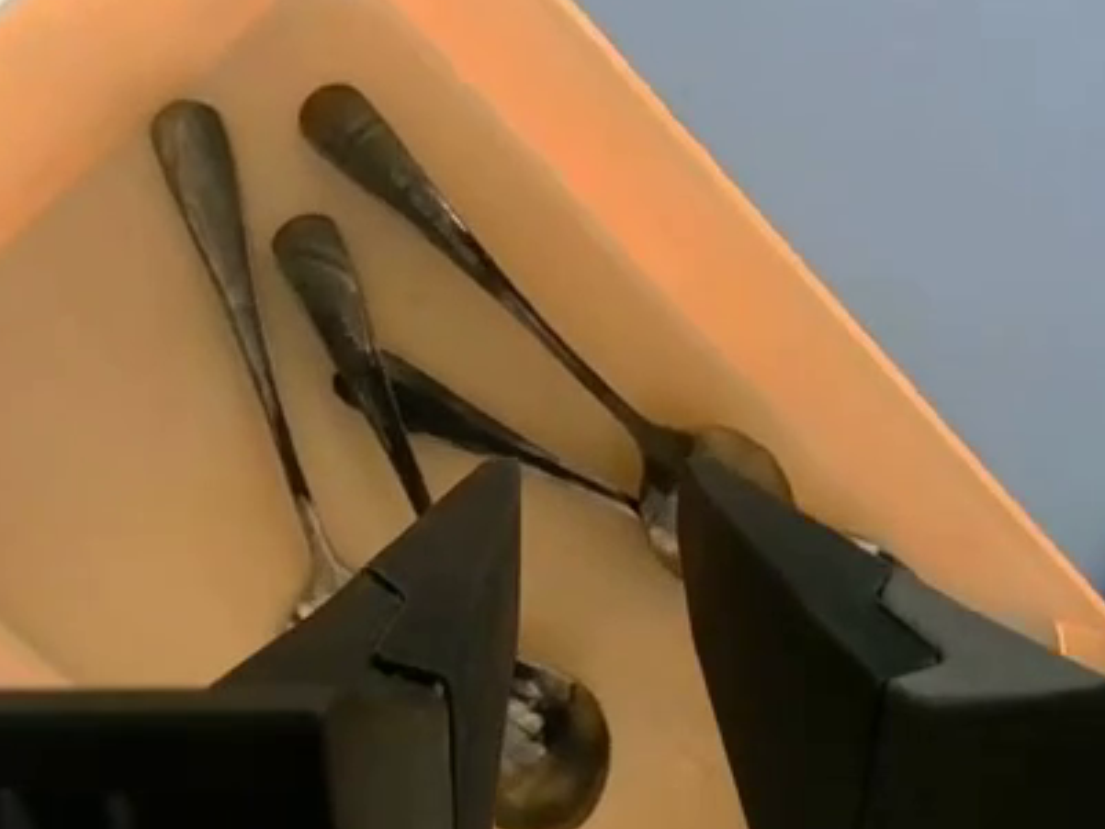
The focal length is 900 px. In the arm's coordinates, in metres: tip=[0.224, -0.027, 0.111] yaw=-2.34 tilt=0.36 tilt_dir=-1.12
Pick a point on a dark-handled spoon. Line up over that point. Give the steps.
Dark-handled spoon: at (348, 128)
Going straight down, the gripper lands at: (522, 424)
Offset right in the image ≈ -0.042 m
Offset up in the image ≈ 0.071 m
Image right, in the arm's axes = (cos(yaw), sin(yaw)) = (cos(-2.34), sin(-2.34)) = (-0.696, -0.718)
Image up, in the arm's axes = (-sin(yaw), cos(yaw)) = (0.718, -0.696)
Move = offset right × image right + offset up × image up = -0.042 × (-0.696, -0.718) + 0.071 × (0.718, -0.696) = (0.080, -0.019) m
New position = tip + move = (0.224, -0.027) + (0.080, -0.019) = (0.304, -0.046) m
Distance to move = √(0.080² + (-0.019)²) = 0.082 m
Lined up already (within 0.02 m)? 0.082 ≥ 0.02, so no
